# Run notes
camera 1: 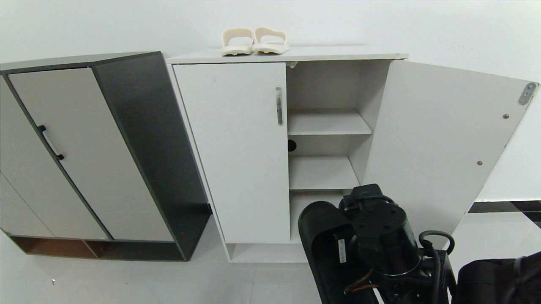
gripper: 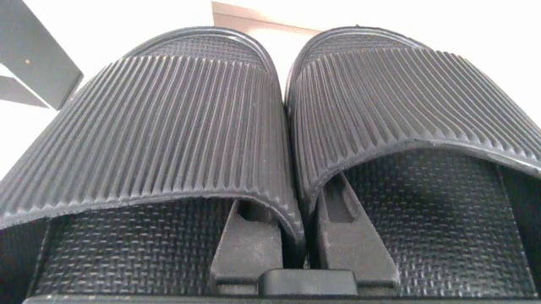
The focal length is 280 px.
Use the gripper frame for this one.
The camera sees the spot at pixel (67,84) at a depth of 37.3cm.
